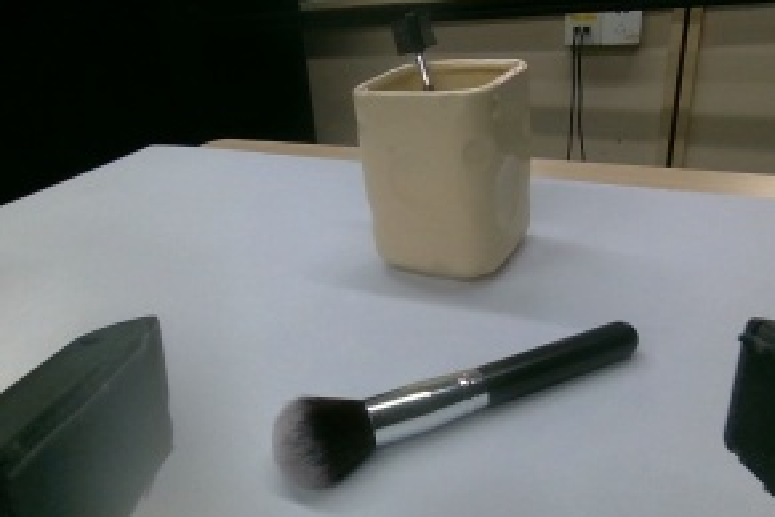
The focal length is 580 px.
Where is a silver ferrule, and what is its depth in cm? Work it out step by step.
Pixel: (416, 409)
Opposite edges: (370, 423), (483, 385)
Apparent span = sqrt((483 - 370)**2 + (423 - 385)**2) = 119 px
Physical span ~ 5.0 cm
Depth = focal length * physical span / apparent span = 580 * 5.0 / 119 = 24.4 cm
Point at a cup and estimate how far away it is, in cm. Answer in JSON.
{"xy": [443, 134], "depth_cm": 29.0}
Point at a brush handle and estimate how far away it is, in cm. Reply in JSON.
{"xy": [525, 371], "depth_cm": 24.5}
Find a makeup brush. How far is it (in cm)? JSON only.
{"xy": [328, 430], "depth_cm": 21.7}
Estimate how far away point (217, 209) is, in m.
0.495
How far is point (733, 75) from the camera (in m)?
1.301
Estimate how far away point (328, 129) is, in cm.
185.0
